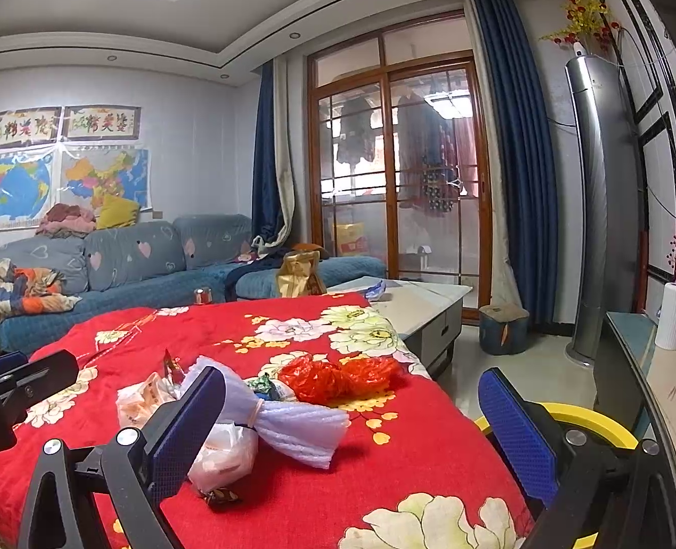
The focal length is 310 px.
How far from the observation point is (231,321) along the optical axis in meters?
0.688

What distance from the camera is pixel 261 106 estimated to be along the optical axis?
9.357 ft

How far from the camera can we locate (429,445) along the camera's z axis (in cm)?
25.6

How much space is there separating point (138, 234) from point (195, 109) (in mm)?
1661

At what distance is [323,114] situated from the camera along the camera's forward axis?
113.86 inches

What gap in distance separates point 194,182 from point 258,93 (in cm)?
131.0

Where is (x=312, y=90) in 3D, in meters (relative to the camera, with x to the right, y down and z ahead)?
(-0.281, -1.919, 2.846)

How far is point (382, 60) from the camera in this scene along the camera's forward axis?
2.360 metres

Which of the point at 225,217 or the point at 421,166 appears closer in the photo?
the point at 421,166

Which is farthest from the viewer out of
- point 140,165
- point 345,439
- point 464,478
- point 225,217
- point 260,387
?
point 225,217

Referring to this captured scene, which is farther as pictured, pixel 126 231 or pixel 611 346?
pixel 126 231

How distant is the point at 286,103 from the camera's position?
285.6 cm

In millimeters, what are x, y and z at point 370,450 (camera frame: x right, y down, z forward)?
(29, 165, 258)

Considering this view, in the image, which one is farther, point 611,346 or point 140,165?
point 140,165

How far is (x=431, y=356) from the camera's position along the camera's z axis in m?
1.282

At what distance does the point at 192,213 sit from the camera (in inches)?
121.96

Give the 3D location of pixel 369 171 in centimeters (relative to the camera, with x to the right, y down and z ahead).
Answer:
(28.3, -94.2, 273.1)

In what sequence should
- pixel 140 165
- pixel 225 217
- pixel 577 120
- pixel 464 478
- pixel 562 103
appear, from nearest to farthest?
pixel 464 478, pixel 577 120, pixel 562 103, pixel 140 165, pixel 225 217

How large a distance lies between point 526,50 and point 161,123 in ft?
11.148

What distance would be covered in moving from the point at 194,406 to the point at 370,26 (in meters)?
3.236

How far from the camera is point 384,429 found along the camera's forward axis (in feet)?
0.954

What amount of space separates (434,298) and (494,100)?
1424 millimetres

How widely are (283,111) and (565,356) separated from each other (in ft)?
10.475
